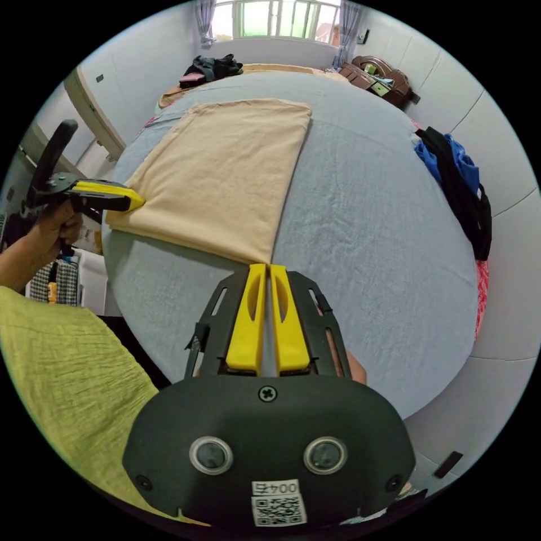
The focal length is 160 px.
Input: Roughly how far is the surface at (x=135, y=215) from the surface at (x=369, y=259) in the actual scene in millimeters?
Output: 414
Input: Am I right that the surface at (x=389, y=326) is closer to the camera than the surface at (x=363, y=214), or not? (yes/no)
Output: Yes
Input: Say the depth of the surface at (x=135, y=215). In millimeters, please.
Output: 205
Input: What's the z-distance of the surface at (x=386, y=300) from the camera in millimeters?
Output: 221
